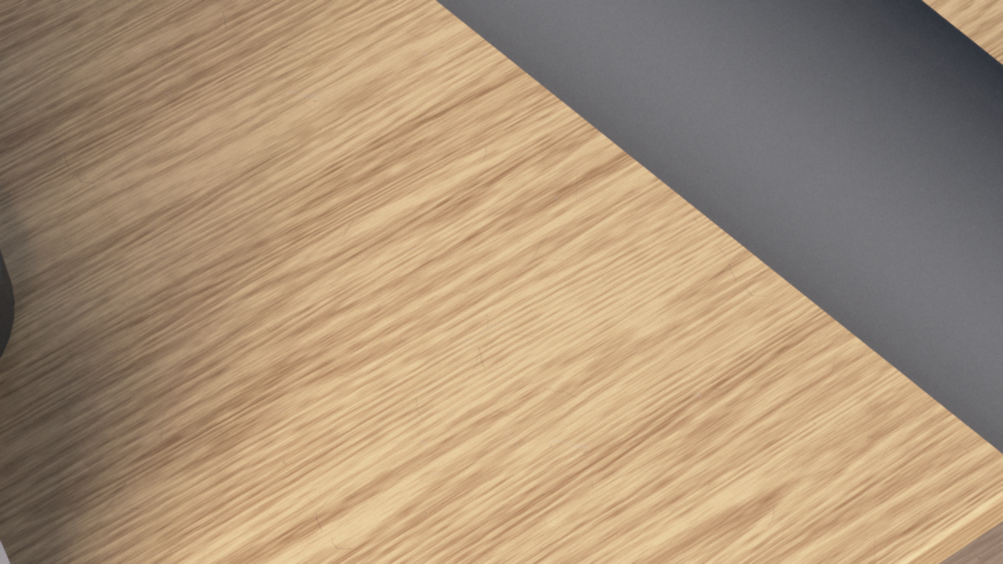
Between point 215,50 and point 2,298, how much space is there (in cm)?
14.2

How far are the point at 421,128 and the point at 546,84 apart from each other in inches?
20.03

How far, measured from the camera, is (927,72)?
1.279ft

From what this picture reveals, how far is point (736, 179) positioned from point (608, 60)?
29 millimetres

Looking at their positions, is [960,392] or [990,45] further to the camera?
[990,45]

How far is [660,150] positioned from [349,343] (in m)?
0.480

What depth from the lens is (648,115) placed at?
396mm

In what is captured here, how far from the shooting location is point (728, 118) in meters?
0.390

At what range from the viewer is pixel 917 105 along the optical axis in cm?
38.7

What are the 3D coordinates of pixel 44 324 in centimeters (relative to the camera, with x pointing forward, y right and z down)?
(87.4, -16.5, 1.5)

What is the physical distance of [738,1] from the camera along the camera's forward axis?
1.268ft

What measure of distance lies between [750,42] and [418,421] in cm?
48.2

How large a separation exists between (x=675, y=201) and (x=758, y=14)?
1.692ft

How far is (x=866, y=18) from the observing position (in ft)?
1.280

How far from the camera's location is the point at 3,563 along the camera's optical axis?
0.749 meters

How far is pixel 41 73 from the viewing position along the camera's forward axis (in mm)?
928

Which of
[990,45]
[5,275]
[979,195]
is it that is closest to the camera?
[979,195]

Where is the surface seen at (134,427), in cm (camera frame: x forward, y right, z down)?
(85.4, -12.9, 5.1)

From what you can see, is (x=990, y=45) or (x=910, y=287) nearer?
(x=910, y=287)

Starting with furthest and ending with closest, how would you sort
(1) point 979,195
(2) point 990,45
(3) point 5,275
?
(2) point 990,45
(3) point 5,275
(1) point 979,195

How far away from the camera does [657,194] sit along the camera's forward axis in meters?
0.903

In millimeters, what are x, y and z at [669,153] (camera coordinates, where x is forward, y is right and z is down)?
(399, 28, -21)
